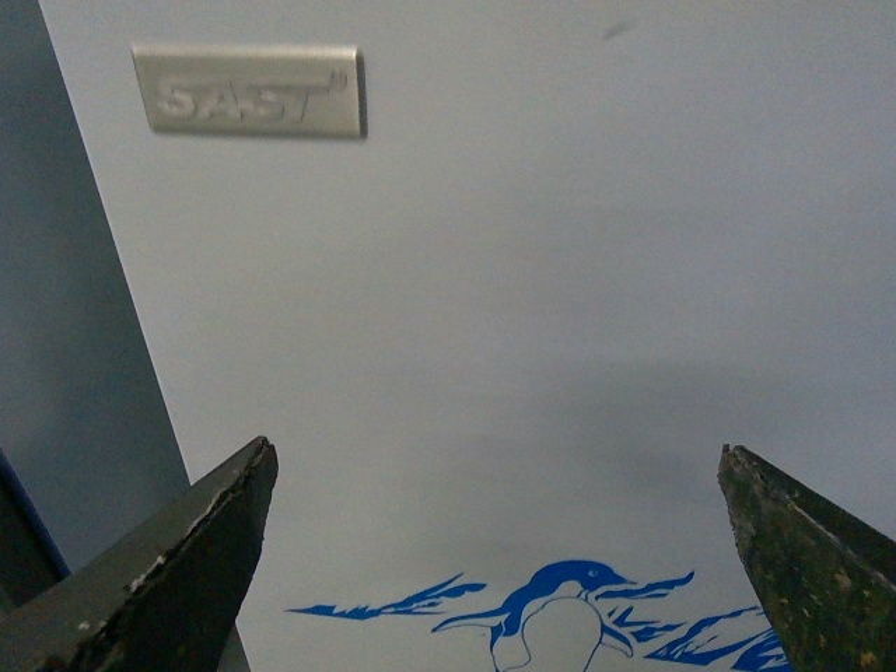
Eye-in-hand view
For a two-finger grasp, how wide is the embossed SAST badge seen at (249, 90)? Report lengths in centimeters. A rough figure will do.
3 centimeters

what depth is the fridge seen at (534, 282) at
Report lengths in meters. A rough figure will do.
0.21 meters

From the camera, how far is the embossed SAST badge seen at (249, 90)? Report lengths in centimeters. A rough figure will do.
19 centimeters

